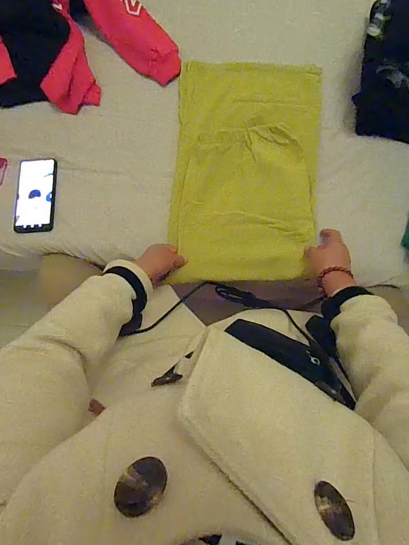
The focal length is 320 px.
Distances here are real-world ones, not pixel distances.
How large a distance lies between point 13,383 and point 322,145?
0.665m

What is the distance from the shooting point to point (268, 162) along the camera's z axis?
0.646 metres

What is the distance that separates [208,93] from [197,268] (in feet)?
1.211

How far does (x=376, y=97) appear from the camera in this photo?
0.619 m

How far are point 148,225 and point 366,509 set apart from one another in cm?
57.5

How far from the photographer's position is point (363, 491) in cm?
18.7

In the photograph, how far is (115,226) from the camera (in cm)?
66.0

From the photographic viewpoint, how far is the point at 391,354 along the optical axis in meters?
0.359

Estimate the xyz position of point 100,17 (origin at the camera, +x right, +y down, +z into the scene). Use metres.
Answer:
(-0.226, -0.553, 0.696)

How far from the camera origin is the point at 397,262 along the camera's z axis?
623 millimetres

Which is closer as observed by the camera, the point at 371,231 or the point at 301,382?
the point at 301,382

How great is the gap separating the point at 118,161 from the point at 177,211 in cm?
17.6

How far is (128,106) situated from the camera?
0.705m

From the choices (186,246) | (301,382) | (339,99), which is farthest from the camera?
(339,99)

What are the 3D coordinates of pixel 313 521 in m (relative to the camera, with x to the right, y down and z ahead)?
(0.055, 0.126, 0.163)

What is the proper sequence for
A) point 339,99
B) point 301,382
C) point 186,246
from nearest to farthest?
point 301,382 → point 186,246 → point 339,99

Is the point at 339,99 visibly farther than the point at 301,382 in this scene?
Yes

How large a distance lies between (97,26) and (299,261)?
2.217 feet

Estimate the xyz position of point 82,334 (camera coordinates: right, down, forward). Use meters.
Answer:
(-0.138, 0.070, 0.364)

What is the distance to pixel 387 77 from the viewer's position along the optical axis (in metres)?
0.591

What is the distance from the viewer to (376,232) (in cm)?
64.2

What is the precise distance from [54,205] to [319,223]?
539 mm

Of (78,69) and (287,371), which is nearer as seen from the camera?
(287,371)
